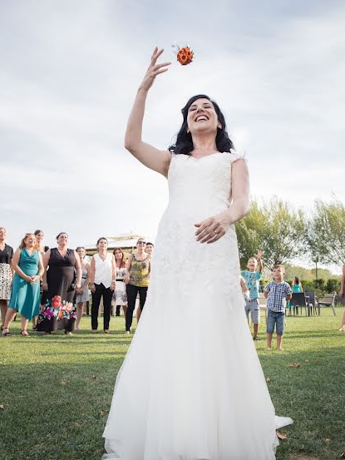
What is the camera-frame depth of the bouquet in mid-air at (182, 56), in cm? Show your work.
Edges: (185, 45), (185, 66)
True size parallel to the image plane ≈ 14.6 cm
Apparent size = 66 − 45 = 21 px
Focal length ≈ 480 px
Depth = focal length × true size / apparent size = 480 × 14.6 / 21 = 333.7 cm
